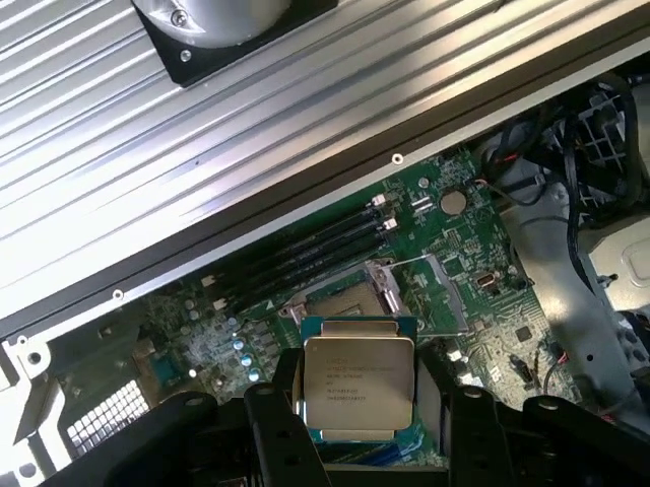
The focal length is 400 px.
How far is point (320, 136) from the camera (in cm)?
34.6
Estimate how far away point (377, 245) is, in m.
0.318
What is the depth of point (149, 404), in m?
0.301
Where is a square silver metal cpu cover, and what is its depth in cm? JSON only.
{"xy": [360, 377], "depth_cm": 13.6}
